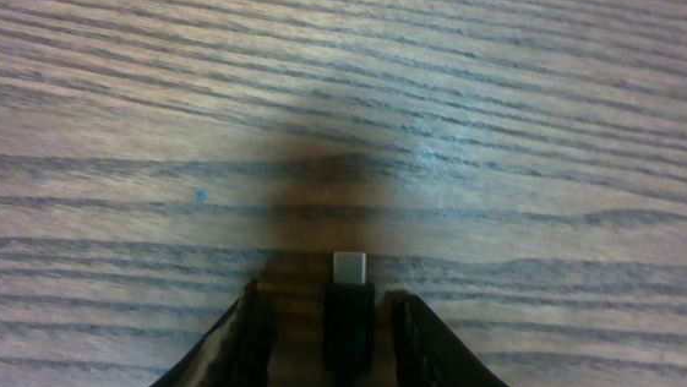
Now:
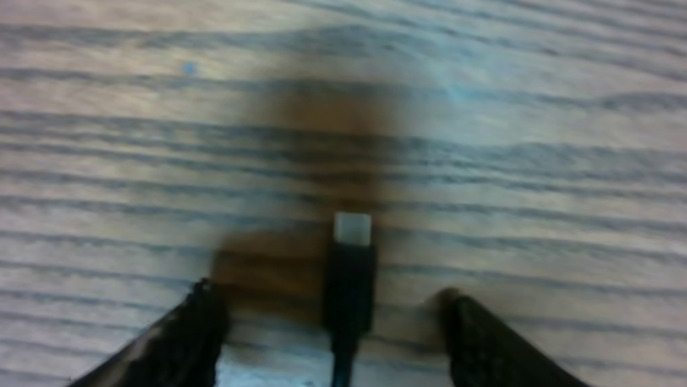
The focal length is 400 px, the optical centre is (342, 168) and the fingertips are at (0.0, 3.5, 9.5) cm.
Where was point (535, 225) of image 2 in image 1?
[534, 339]
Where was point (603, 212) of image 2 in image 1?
[597, 324]
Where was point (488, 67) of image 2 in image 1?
[478, 189]
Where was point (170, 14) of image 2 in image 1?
[183, 145]
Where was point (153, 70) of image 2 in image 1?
[165, 197]
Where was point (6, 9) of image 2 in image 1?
[31, 143]
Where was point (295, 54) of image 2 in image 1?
[298, 181]
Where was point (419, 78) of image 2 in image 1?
[415, 201]
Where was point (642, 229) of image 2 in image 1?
[636, 340]
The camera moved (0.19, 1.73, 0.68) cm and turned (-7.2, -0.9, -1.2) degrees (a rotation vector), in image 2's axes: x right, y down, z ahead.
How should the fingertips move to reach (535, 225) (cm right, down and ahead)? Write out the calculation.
Same point in image 1: (534, 339)
Lens distortion: small
With the camera's turn undone = (534, 339) rotated by (7.2, 0.9, 1.2) degrees = (530, 287)
Shift in y = 287 - 225 = 62 px
Pixels from centre = 287 - 168 = 119 px
Depth = (focal length * move down - pixels from centre * move ahead) / shift = (400 * 1.73 - 119 * 0.68) / 62 = (692 - 80.92) / 62 = 611.08 / 62 = 9.9 cm
Right of the camera = (x - centre x) * depth / focal length = (535 - 342) * 9.9 / 400 = 4.8 cm
Down from the camera = (y - centre y) * depth / focal length = (225 - 168) * 9.9 / 400 = 1.4 cm
From the fingertips = (right, down, depth) - fingertips = (4.8, 1.4, 9.9) - (0.0, 3.5, 9.5) = (4.8, -2.1, 0.4) cm
Would closing now pinch that exact spot? maybe
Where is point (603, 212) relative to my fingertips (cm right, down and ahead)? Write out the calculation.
Same point in image 1: (597, 324)
Lens distortion: small
With the camera's turn undone = (597, 324) rotated by (7.2, 0.9, 1.2) degrees = (593, 275)
Shift in y = 275 - 212 = 63 px
Pixels from centre = 275 - 168 = 107 px
Depth = (focal length * move down - pixels from centre * move ahead) / shift = (400 * 1.73 - 107 * 0.68) / 63 = (692 - 72.76) / 63 = 619.24 / 63 = 9.8 cm
Right of the camera = (x - centre x) * depth / focal length = (603 - 342) * 9.8 / 400 = 6.4 cm
Down from the camera = (y - centre y) * depth / focal length = (212 - 168) * 9.8 / 400 = 1.1 cm
From the fingertips = (right, down, depth) - fingertips = (6.4, 1.1, 9.8) - (0.0, 3.5, 9.5) = (6.4, -2.4, 0.3) cm
Would closing now pinch that exact spot? no
